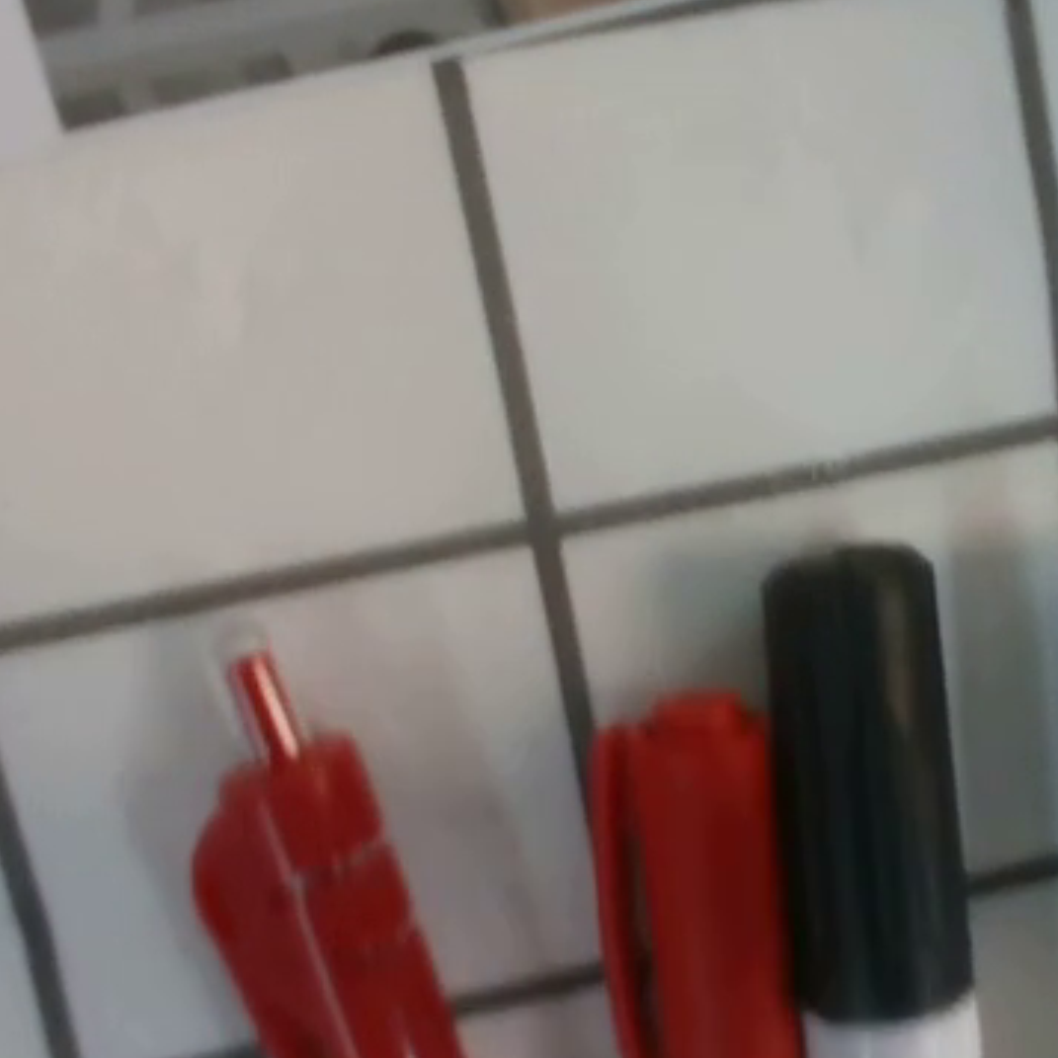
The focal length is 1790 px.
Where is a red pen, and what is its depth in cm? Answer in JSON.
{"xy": [303, 902], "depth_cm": 13.3}
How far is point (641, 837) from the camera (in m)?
0.139
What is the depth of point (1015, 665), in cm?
14.9
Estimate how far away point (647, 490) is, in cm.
14.2
